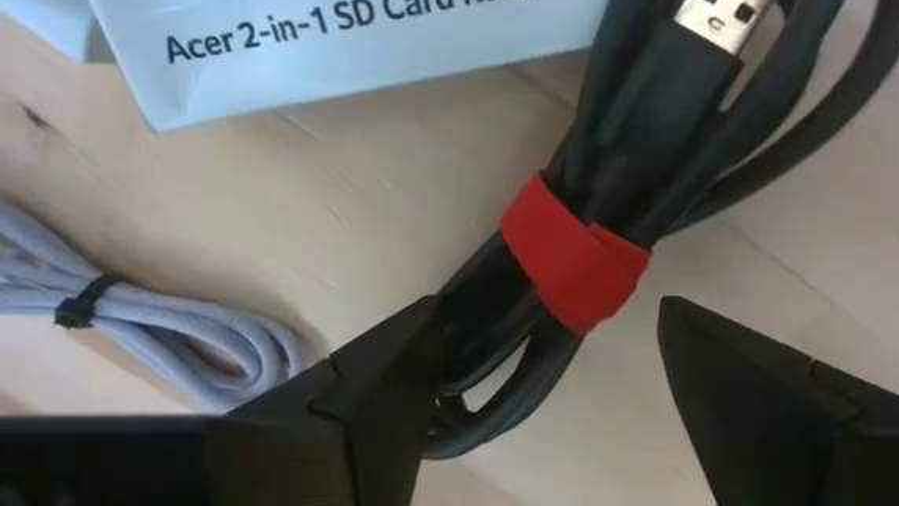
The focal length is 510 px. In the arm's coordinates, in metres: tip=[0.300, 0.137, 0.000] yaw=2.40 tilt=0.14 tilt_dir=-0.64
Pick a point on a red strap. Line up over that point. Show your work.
Red strap: pixel (574, 255)
Going straight down, the gripper lands at: (553, 313)
Gap right in the image ~ 0.003 m
Gap up in the image ~ 0.020 m
Image right, in the arm's axes = (cos(yaw), sin(yaw)) = (cos(2.40), sin(2.40)) = (-0.737, 0.675)
Image up, in the arm's axes = (-sin(yaw), cos(yaw)) = (-0.675, -0.737)
Move = gap right * image right + gap up * image up = 0.003 * (-0.737, 0.675) + 0.020 * (-0.675, -0.737) = (-0.016, -0.013) m
Target = tip + move = (0.300, 0.137) + (-0.016, -0.013) = (0.284, 0.124) m
Distance to move = sqrt((-0.016)**2 + (-0.013)**2) = 0.021 m
Lined up to begin with (within 0.02 m)? 0.021 >= 0.02, so no
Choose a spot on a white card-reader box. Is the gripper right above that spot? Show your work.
White card-reader box: pixel (340, 11)
Going straight down, the gripper lands at: (553, 313)
Gap right in the image ~ -0.036 m
Gap up in the image ~ 0.060 m
Image right, in the arm's axes = (cos(yaw), sin(yaw)) = (cos(2.40), sin(2.40)) = (-0.737, 0.675)
Image up, in the arm's axes = (-sin(yaw), cos(yaw)) = (-0.675, -0.737)
Move = gap right * image right + gap up * image up = -0.036 * (-0.737, 0.675) + 0.060 * (-0.675, -0.737) = (-0.014, -0.069) m
Target = tip + move = (0.300, 0.137) + (-0.014, -0.069) = (0.286, 0.068) m
Distance to move = sqrt((-0.014)**2 + (-0.069)**2) = 0.070 m
Lined up (within 0.02 m)? 0.070 >= 0.02, so no
